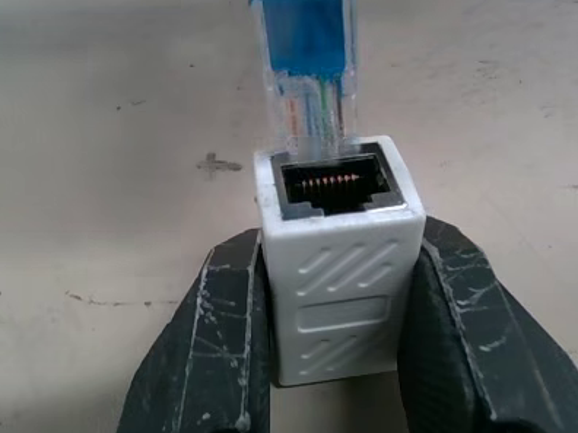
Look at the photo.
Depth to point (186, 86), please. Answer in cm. Its depth is about 13.0 cm.
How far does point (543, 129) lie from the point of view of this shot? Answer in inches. Approximately 4.7 in.
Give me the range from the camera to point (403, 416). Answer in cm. Point (403, 416) sits about 8.7 cm away.
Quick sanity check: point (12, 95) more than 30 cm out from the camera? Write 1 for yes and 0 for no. 0
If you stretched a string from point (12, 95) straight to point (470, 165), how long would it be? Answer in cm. My estimate is 10.1 cm.
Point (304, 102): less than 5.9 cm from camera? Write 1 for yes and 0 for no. 0
